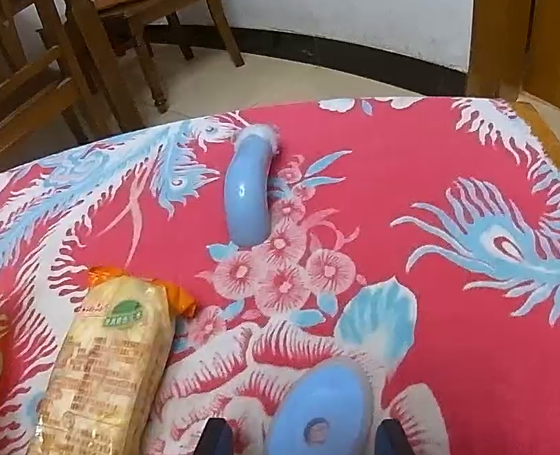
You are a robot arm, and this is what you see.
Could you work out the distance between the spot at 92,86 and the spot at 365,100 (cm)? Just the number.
117.3
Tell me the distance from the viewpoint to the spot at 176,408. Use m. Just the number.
0.135
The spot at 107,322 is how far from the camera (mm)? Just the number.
139
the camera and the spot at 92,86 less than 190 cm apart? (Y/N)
Y
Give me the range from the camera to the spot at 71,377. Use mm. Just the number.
127
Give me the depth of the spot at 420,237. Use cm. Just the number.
16.9
